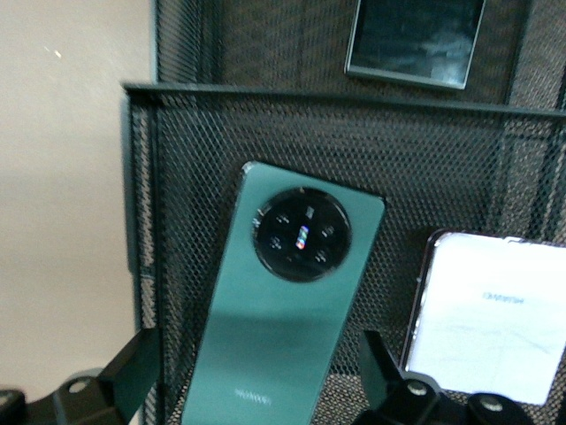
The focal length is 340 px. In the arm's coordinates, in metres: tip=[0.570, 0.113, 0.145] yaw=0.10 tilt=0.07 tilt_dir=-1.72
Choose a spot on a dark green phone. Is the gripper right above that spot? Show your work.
Dark green phone: pixel (284, 319)
Going straight down, the gripper lands at: (264, 322)
Gap right in the image: about 0.010 m
Gap up in the image: about 0.002 m
Image right, in the arm's axes = (cos(yaw), sin(yaw)) = (cos(0.10), sin(0.10)) = (0.995, 0.100)
Image up, in the arm's axes = (-sin(yaw), cos(yaw)) = (-0.100, 0.995)
Move = gap right * image right + gap up * image up = 0.010 * (0.995, 0.100) + 0.002 * (-0.100, 0.995) = (0.010, 0.003) m
New position = tip + move = (0.570, 0.113) + (0.010, 0.003) = (0.580, 0.116) m
Length of the move = sqrt(0.010^2 + 0.003^2) = 0.010 m
Lined up (within 0.02 m)? 0.010 < 0.02, so yes
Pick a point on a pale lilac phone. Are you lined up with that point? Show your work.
Pale lilac phone: pixel (493, 312)
Going straight down, the gripper lands at: (264, 322)
Gap right in the image: about 0.114 m
Gap up in the image: about 0.010 m
Image right, in the arm's axes = (cos(yaw), sin(yaw)) = (cos(0.10), sin(0.10)) = (0.995, 0.100)
Image up, in the arm's axes = (-sin(yaw), cos(yaw)) = (-0.100, 0.995)
Move = gap right * image right + gap up * image up = 0.114 * (0.995, 0.100) + 0.010 * (-0.100, 0.995) = (0.112, 0.021) m
New position = tip + move = (0.570, 0.113) + (0.112, 0.021) = (0.682, 0.134) m
Length of the move = sqrt(0.112^2 + 0.021^2) = 0.114 m
Lined up (within 0.02 m)? 0.114 >= 0.02, so no
